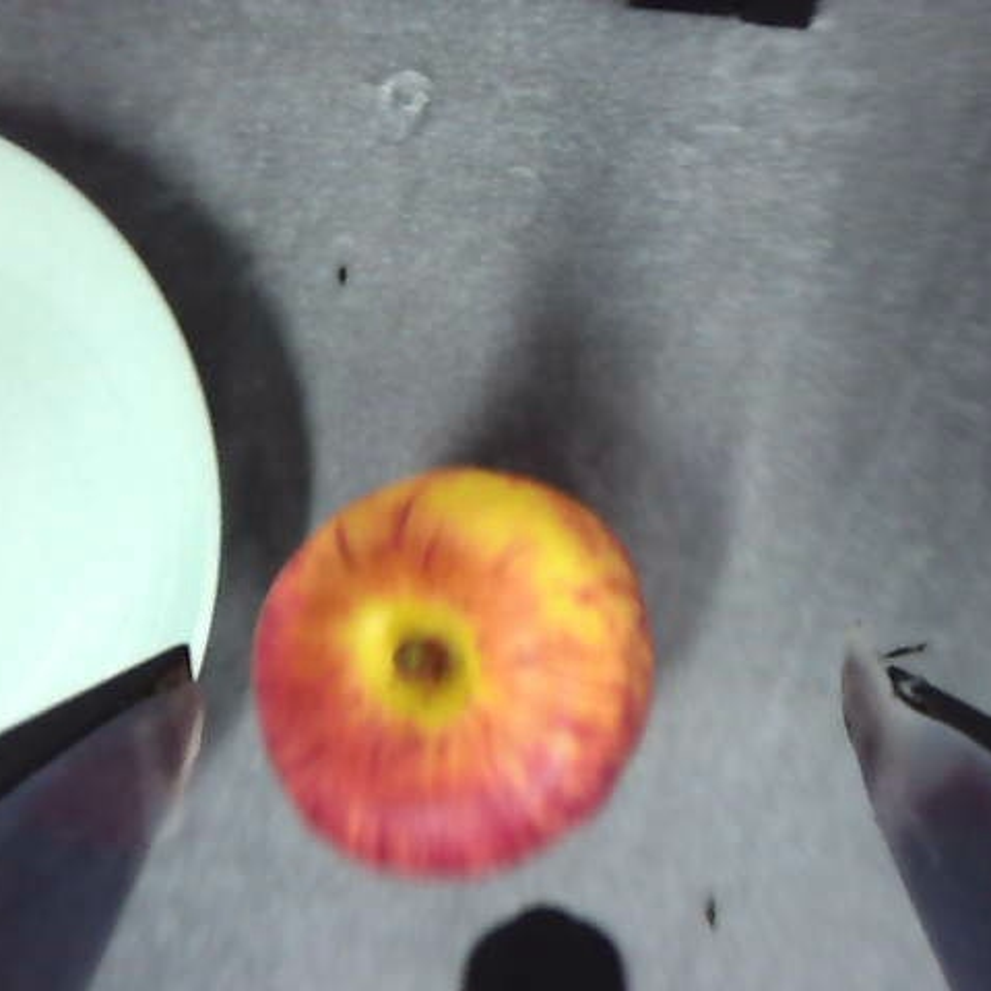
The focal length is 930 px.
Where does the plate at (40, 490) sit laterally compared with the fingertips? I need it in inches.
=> 4.6 inches to the left
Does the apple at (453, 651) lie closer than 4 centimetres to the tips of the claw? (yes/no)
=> yes
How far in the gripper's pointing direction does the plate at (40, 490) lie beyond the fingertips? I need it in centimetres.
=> approximately 9.5 centimetres
